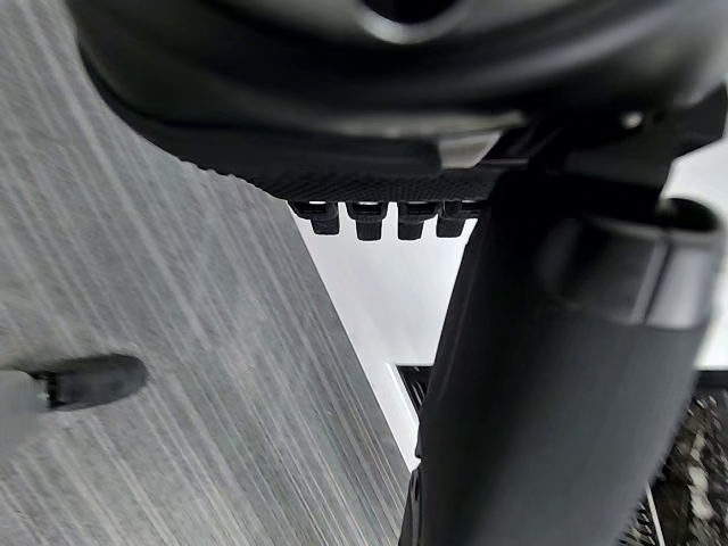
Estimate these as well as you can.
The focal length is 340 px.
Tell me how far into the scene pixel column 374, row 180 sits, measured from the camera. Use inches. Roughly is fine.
3in
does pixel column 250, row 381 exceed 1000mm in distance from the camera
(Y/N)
N
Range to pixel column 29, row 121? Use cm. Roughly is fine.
48cm
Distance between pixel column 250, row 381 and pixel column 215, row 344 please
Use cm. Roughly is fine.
10cm
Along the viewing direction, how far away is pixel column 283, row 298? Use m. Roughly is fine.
0.73m
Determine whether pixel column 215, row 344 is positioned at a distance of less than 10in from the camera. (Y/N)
N
